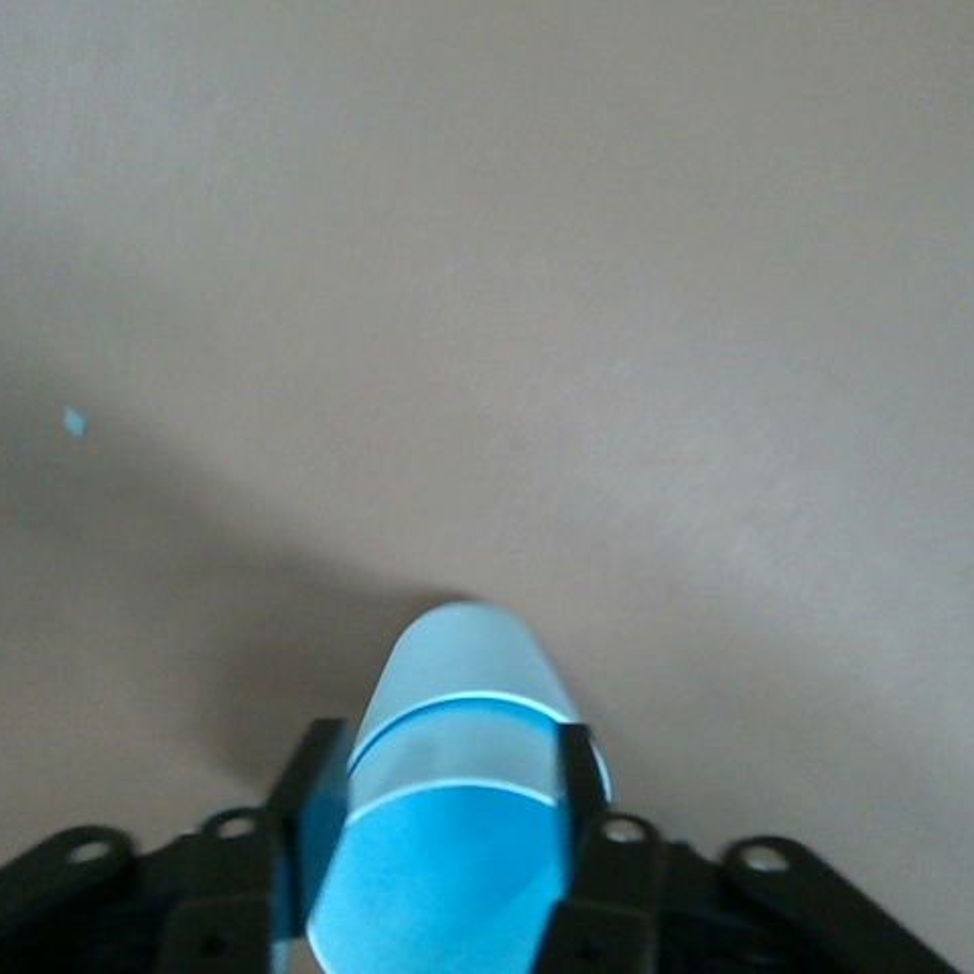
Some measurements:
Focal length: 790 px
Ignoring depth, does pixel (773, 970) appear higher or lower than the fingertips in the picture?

lower

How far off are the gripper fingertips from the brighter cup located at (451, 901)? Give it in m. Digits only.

0.023

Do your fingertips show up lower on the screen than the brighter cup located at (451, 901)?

no

